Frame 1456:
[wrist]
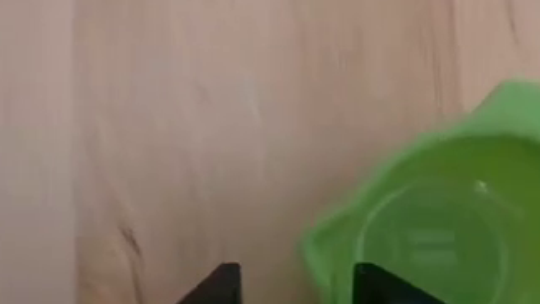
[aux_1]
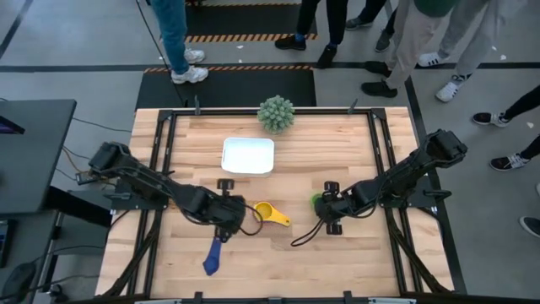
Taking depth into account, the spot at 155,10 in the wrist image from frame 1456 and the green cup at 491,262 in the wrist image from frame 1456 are 9.5 cm apart.
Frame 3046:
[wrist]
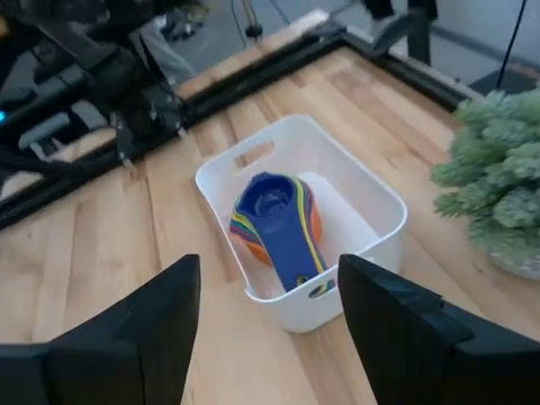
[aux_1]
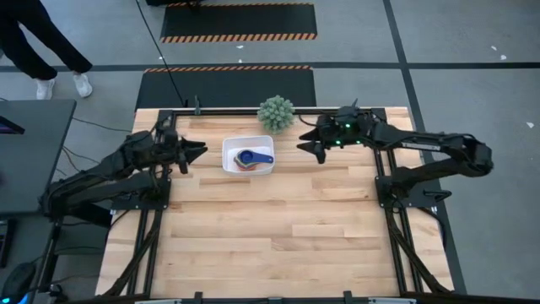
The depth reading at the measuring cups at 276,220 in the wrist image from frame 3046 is 31.6 cm.
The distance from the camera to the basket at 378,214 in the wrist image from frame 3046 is 33.4 cm.
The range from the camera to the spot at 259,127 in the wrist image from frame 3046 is 55.2 cm.
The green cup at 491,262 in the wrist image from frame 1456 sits 12.1 cm from the camera.
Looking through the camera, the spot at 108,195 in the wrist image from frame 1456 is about 11.8 cm away.
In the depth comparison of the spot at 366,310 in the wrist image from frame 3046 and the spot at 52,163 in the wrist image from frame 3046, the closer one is the spot at 366,310 in the wrist image from frame 3046.
